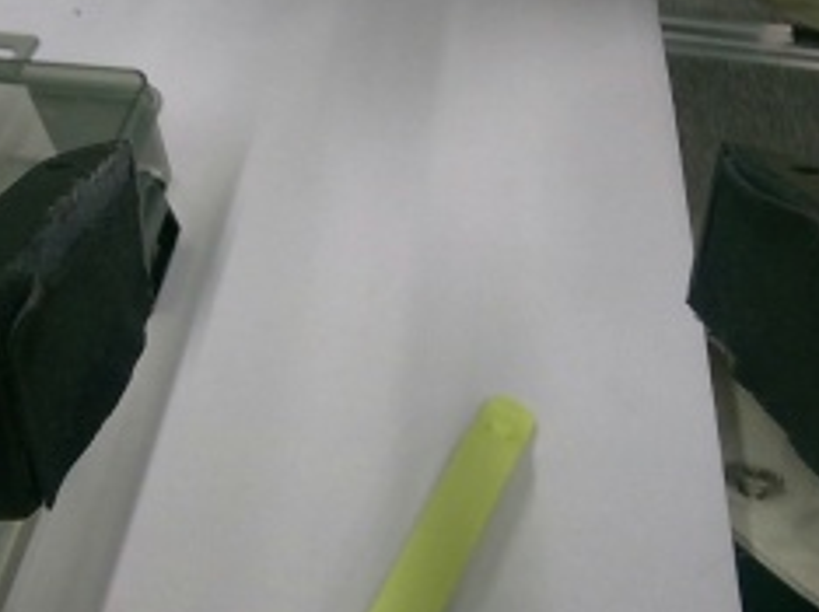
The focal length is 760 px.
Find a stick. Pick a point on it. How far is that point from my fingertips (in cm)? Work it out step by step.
Where the fingertips would meet: at (440, 260), depth: about 11.2 cm
Stick: at (453, 522), depth: about 16.6 cm
Ahead = object depth - fingertip depth = 16.6 - 11.2 = 5.4 cm
Right of the fingertips: about 0.8 cm
Down from the fingertips: about 6.1 cm
Straight-line distance = sqrt(ahead^2 + right^2 + down^2) = sqrt(5.4^2 + 0.8^2 + 6.1^2) = 8.2 cm
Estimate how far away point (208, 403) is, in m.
0.192
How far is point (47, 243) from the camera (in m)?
0.077
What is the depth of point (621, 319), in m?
0.206
